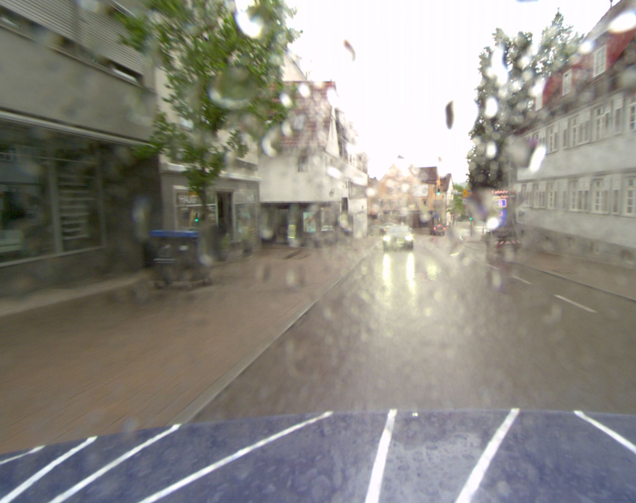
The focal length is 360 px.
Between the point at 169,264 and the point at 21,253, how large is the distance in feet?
10.2

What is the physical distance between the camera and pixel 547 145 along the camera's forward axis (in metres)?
16.6

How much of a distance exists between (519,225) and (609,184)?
10.1 meters

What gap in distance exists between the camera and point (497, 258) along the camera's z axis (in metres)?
16.0

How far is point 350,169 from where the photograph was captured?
30662 mm

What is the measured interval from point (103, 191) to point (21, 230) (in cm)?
350

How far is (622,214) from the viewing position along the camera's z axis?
10.9m

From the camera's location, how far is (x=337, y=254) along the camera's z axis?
63.1ft

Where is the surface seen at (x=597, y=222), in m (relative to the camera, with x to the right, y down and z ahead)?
(11.20, -1.09, 12.43)

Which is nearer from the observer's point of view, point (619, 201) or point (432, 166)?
point (619, 201)

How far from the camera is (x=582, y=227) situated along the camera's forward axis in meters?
13.6

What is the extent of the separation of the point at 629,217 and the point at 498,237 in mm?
7158

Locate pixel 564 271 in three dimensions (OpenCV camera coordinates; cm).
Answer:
(844, 75, 1096)

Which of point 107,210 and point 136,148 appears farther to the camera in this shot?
point 107,210

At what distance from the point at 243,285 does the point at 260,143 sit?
144 inches

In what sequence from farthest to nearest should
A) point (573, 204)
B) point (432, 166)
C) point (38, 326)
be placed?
point (432, 166) > point (573, 204) > point (38, 326)

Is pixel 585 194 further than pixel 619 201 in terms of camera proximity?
Yes

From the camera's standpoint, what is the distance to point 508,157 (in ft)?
80.9

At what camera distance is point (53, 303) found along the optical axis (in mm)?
8552

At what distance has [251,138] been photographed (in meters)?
8.39

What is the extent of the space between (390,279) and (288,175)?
12.3 m

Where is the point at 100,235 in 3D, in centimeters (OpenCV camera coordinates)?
(-539, -47, 1074)

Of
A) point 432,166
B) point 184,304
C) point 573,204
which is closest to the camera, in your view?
point 184,304
